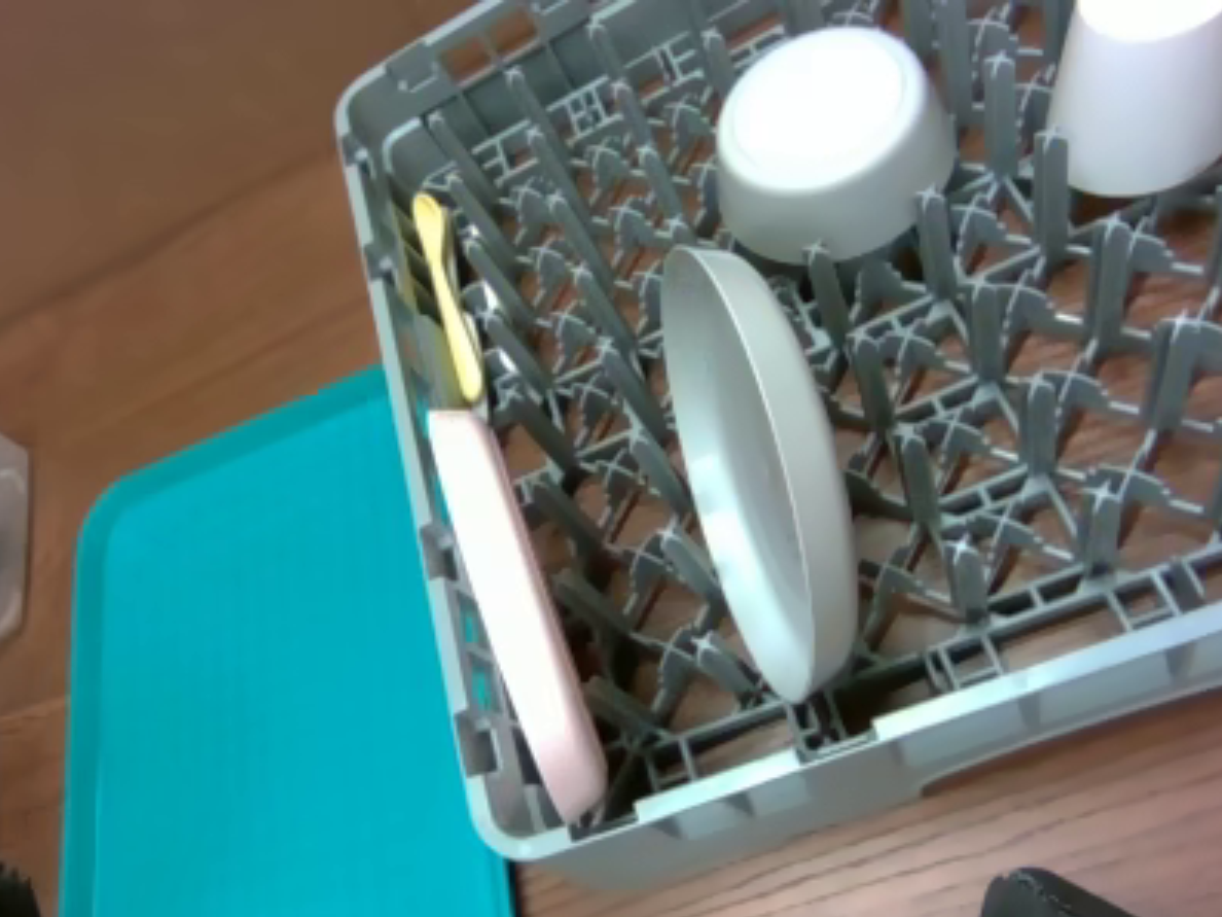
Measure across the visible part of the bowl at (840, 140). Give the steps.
Actual size ~ 10.6 cm
Edges: (718, 153), (949, 134)
Apparent size = sqrt((949 - 718)**2 + (153 - 134)**2) = 232 px
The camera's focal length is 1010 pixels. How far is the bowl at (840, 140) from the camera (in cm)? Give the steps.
Depth = focal length * actual size / apparent size = 1010 * 10.6 / 232 = 46.1 cm
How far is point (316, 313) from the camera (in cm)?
72.1
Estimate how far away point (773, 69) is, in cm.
49.4
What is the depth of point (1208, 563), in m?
0.409
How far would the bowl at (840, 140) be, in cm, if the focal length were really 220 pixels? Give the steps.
Depth = focal length * actual size / apparent size = 220 * 10.6 / 232 = 10.1 cm
